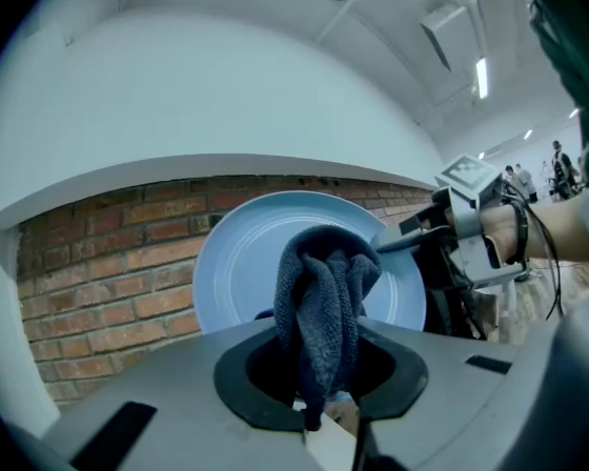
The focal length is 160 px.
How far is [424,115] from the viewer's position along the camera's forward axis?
6.099 ft

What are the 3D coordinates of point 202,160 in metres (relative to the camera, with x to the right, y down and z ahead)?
(-0.211, -0.169, 0.321)

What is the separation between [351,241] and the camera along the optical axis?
0.312ft

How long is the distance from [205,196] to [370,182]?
0.82m

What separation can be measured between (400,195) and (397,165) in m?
0.30

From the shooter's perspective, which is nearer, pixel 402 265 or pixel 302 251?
pixel 302 251

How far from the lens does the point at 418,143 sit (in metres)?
1.33

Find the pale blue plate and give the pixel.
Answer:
(237, 277)

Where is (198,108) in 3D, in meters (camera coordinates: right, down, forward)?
(-0.249, -0.314, 0.310)

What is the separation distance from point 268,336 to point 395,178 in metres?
0.98

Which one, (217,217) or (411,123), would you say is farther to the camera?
(411,123)

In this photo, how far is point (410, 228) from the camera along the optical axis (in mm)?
160

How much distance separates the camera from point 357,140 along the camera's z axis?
59.8 cm

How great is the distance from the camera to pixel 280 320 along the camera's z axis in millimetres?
81

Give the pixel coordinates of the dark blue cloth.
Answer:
[326,285]

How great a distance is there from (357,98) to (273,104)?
0.76 m

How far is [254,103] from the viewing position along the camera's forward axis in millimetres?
390

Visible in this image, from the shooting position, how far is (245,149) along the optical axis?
34.6 centimetres

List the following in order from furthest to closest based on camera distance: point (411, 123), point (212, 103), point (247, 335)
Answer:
point (411, 123)
point (212, 103)
point (247, 335)
